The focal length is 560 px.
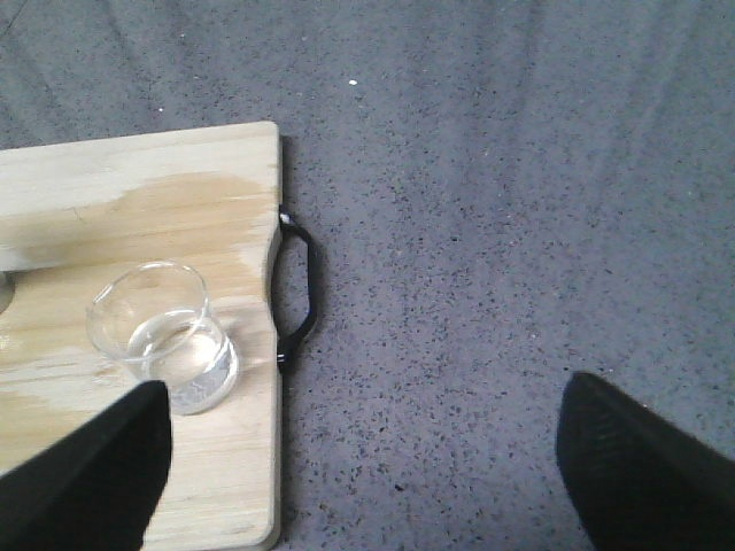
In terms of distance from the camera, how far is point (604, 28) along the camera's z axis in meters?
0.476

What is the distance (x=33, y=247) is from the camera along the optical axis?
1.117ft

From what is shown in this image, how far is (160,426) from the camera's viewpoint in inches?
4.21

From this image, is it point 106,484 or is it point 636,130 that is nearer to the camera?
point 106,484

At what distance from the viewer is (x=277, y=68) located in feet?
1.548

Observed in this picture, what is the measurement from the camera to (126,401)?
10.1cm

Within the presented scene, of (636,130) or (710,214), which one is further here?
(636,130)

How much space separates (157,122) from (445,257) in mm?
255

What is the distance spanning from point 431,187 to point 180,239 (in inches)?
6.37

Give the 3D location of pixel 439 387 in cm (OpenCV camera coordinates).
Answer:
(3.4, 6.3, 28.4)

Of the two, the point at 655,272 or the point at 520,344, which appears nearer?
the point at 520,344

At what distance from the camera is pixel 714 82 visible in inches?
16.58

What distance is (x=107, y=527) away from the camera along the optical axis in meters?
0.088

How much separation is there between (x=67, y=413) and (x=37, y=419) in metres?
0.014

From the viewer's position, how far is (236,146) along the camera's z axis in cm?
38.5

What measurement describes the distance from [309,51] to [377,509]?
0.378m

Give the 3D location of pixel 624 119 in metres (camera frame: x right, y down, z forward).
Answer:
(0.179, -0.102, 0.402)

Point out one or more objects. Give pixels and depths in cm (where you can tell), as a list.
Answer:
- beaker (161, 335)
- black handle (295, 293): 32.7 cm
